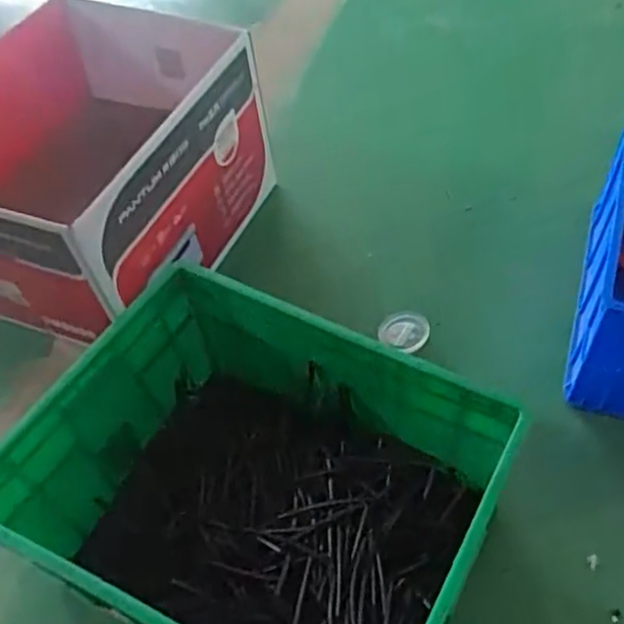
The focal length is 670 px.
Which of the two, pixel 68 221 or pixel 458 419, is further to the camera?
pixel 68 221

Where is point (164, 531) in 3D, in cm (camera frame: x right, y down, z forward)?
(-19.8, 30.0, 93.2)

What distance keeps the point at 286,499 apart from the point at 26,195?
21.19 inches

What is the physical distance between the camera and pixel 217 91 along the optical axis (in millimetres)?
1102

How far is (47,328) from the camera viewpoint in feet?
4.012

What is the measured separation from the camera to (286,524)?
0.889 meters

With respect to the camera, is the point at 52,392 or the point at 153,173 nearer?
the point at 52,392

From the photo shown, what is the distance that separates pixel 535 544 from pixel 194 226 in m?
0.749

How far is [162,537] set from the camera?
928 mm

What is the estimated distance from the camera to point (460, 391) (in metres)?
0.799

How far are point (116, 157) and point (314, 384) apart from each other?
400 mm

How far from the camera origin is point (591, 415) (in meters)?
1.029

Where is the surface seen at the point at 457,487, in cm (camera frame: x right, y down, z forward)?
(20.9, 25.2, 92.7)

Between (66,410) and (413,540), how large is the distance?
46.9 cm

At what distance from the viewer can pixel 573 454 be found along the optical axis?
95.5cm

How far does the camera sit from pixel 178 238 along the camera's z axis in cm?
115.4

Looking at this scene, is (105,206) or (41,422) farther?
(105,206)

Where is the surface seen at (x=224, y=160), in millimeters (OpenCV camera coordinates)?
(-147, -261, 1213)

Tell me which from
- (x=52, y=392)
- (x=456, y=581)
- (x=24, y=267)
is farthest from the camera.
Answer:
(x=24, y=267)

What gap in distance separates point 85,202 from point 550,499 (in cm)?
76.6

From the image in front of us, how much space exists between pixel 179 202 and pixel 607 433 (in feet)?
2.530

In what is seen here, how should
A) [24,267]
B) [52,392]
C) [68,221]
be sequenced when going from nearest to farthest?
[52,392] < [68,221] < [24,267]

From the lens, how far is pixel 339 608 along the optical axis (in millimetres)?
832
